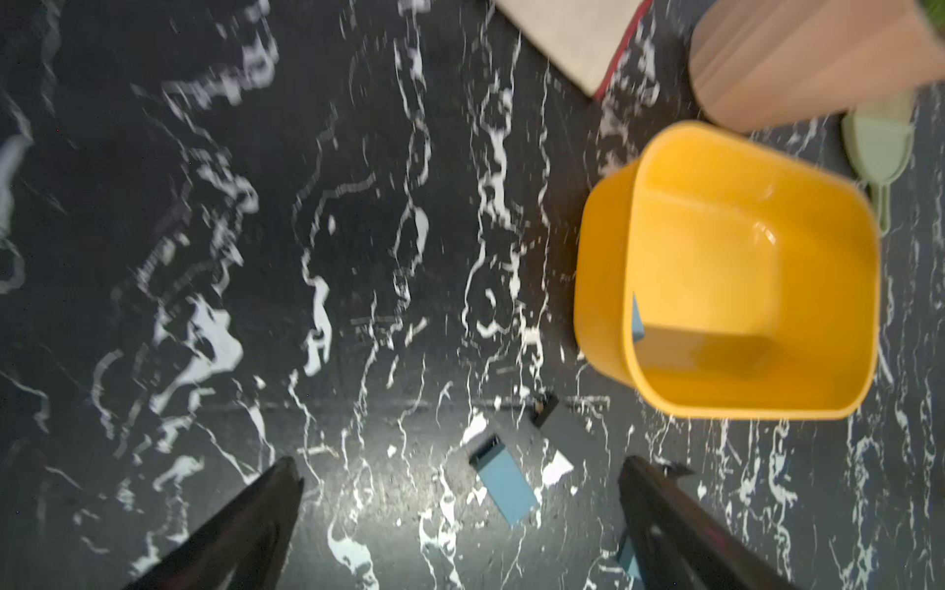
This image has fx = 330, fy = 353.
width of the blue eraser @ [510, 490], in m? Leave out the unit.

0.025

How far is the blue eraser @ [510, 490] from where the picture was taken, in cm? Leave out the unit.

21.7

